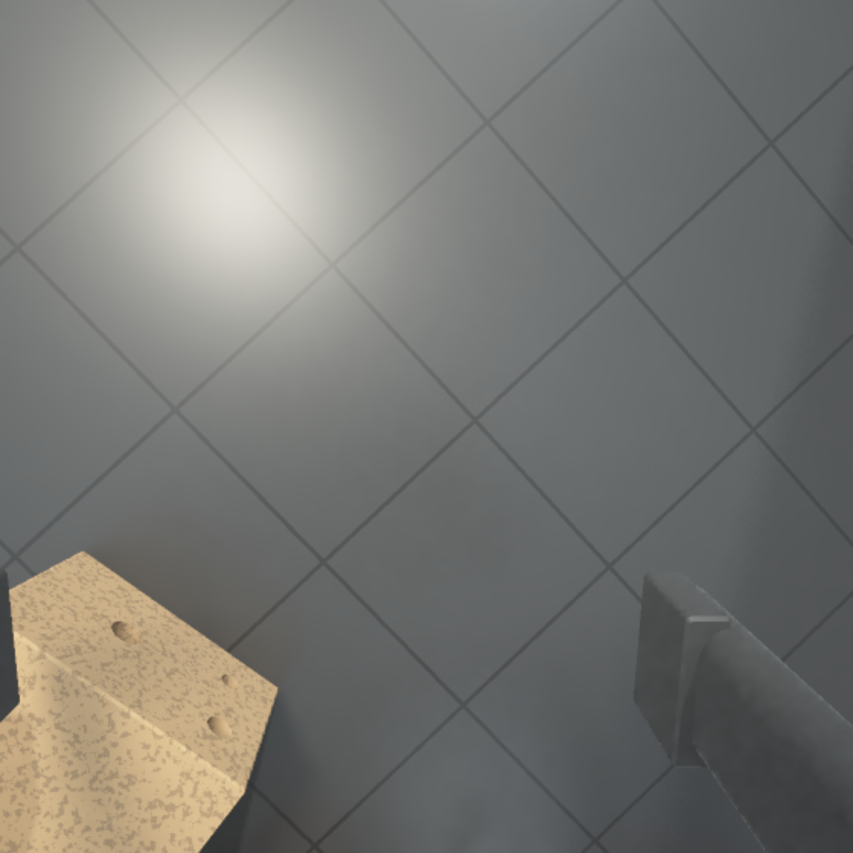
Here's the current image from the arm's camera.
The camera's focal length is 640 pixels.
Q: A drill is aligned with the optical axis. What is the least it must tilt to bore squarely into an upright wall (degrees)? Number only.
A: 85
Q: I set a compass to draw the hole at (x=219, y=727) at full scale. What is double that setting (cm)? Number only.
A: 0.6
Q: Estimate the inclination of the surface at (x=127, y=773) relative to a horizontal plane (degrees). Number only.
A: 0
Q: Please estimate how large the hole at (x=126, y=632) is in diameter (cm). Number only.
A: 0.7
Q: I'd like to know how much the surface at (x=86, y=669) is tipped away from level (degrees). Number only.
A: 89
